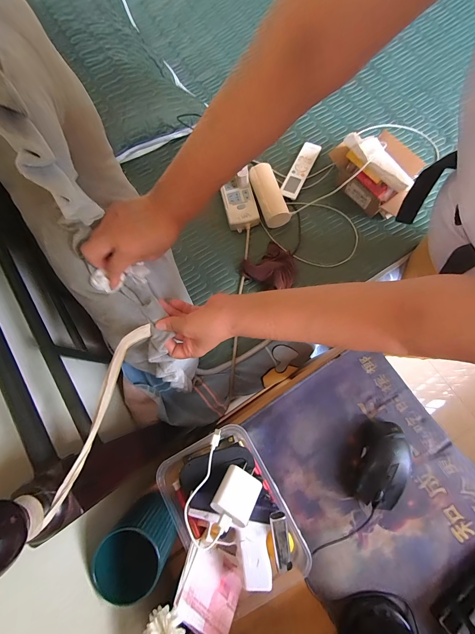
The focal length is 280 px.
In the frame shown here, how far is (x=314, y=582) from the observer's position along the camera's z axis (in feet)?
1.240

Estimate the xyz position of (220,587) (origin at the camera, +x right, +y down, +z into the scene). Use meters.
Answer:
(-0.021, 0.346, 0.349)

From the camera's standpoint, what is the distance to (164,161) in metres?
0.793

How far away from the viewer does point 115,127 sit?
0.711 metres

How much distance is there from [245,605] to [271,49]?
2.043 feet

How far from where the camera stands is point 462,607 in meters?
0.343

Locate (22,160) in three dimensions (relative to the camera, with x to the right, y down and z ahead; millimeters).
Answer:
(-152, -110, 197)

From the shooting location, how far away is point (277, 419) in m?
0.433

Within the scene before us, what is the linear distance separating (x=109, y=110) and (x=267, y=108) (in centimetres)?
62.4

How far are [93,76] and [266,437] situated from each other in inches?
36.58

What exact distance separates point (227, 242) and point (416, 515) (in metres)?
0.636

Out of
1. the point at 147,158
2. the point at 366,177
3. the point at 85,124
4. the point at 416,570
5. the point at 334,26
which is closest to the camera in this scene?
the point at 334,26

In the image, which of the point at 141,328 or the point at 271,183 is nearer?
the point at 141,328

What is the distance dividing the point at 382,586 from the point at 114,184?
663 millimetres

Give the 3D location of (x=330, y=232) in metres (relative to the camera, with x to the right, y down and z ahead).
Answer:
(0.240, -0.217, 0.710)

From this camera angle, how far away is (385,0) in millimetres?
206

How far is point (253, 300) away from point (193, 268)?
1.263 feet

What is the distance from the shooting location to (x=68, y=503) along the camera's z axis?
9.89 inches

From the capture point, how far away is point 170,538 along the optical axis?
1.128 ft

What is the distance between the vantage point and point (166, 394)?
604mm

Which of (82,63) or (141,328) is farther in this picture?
(82,63)

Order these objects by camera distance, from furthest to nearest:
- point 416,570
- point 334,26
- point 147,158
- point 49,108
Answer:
point 147,158 > point 416,570 > point 49,108 > point 334,26

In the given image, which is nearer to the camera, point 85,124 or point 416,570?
point 85,124
